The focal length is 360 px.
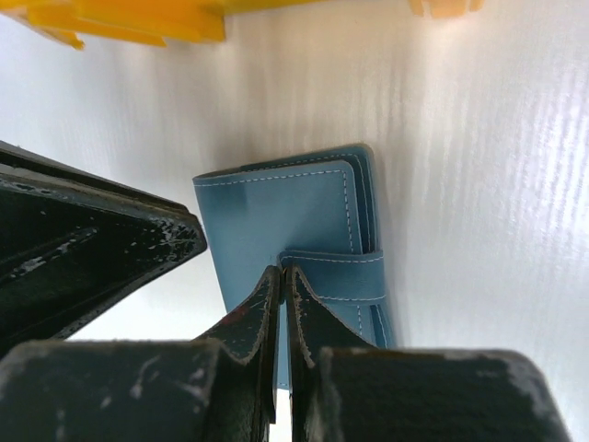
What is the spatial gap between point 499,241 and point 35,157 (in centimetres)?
16.3

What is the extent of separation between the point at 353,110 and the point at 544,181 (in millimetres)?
71

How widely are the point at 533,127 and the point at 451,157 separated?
0.087 feet

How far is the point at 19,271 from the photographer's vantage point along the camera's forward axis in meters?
0.100

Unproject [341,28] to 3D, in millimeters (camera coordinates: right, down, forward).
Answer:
(17, -72, 132)

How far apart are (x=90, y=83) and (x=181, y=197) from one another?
0.250 feet

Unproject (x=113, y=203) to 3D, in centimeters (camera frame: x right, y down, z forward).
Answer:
(-5.5, -0.6, 10.9)

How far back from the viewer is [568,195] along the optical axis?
120 mm

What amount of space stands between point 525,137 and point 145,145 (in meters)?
0.166

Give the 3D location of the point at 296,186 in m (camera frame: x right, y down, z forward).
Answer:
(0.001, -0.015, 0.141)

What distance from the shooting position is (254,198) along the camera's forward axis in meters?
0.150

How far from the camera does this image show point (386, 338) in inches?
6.05

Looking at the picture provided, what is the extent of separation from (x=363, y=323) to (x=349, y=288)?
17 mm

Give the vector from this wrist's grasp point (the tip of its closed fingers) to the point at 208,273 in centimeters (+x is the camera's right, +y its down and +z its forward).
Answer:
(-4.2, 0.6, 4.4)

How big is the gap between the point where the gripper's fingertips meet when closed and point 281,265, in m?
0.005

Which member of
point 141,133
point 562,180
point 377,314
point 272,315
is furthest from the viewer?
point 141,133

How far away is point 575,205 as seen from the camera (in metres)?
0.120

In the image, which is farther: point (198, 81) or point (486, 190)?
point (198, 81)

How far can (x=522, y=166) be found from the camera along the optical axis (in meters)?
0.123

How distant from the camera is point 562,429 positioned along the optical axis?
31 millimetres

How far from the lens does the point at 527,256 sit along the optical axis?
5.15 inches

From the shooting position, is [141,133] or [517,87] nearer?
[517,87]

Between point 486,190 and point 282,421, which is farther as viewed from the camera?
point 486,190

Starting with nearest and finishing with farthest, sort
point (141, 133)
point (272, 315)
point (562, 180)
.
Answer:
1. point (272, 315)
2. point (562, 180)
3. point (141, 133)

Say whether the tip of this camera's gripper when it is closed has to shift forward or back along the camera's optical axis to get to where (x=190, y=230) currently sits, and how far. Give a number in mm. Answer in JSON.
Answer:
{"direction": "back", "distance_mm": 23}

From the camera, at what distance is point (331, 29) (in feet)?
0.437

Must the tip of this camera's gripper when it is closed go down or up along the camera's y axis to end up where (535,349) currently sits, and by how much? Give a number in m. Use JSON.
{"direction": "down", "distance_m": 0.029}
